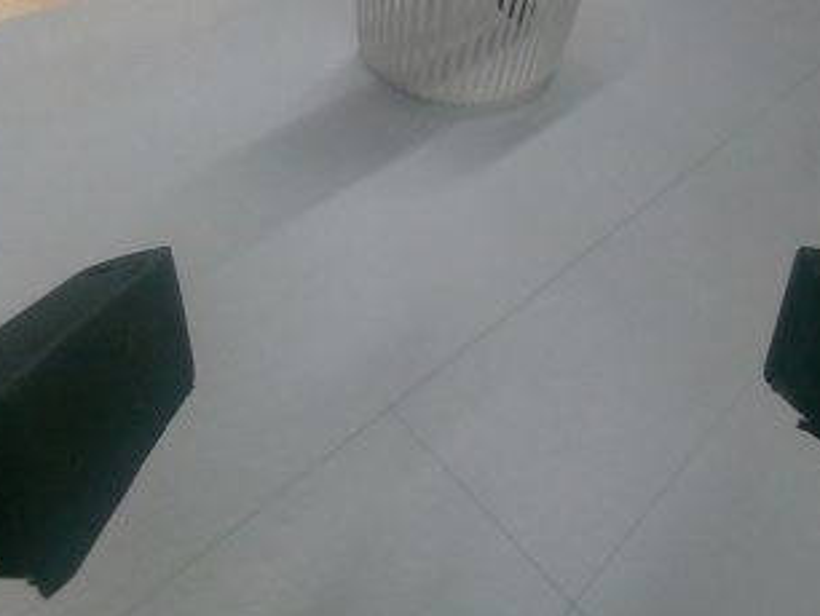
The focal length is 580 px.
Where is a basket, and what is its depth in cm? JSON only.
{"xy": [470, 46], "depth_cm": 28.3}
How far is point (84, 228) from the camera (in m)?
0.243
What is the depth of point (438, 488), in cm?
20.7
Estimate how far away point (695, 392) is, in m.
0.246
